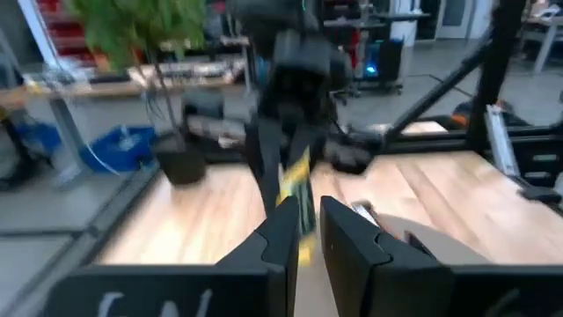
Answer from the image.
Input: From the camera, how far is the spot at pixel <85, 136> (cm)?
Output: 268.6 cm
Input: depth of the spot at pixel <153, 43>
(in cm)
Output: 49.6 cm
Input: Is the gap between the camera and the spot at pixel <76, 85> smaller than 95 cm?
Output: no
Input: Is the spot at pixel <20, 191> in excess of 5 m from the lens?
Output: no
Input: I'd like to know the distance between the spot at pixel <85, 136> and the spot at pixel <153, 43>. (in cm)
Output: 274.7 cm
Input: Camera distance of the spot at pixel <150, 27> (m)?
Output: 0.469 m
